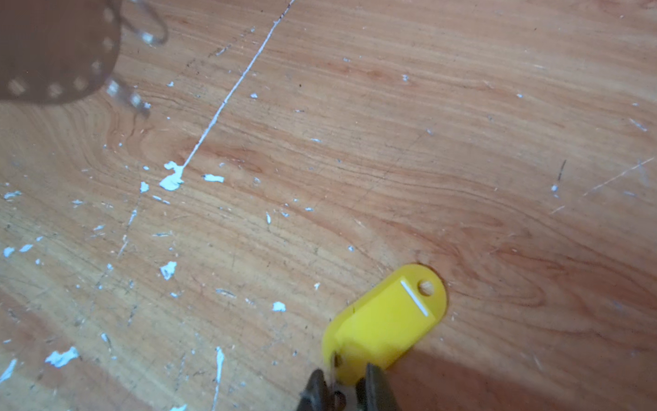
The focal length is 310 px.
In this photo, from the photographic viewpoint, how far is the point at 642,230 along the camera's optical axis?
113 millimetres

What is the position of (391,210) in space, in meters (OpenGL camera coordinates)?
(0.027, -0.002, -0.132)

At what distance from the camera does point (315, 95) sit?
0.172 m

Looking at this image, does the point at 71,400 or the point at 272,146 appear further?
the point at 272,146

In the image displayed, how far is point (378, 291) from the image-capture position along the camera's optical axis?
0.114 metres

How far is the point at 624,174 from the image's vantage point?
0.124 metres

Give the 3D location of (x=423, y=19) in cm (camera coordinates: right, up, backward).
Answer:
(6.0, 10.9, -19.1)

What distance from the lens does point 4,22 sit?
25.6cm

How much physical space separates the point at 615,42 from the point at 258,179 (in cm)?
20.3

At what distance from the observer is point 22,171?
17.3 cm

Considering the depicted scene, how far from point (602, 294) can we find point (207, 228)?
0.155m

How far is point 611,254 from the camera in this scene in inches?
4.35

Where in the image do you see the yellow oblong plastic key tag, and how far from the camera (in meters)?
(388, 316), 0.108 meters

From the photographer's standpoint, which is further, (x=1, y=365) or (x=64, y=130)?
(x=64, y=130)

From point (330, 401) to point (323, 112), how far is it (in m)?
0.123

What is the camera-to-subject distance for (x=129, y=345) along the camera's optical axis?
121 mm

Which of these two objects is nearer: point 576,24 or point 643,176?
point 643,176
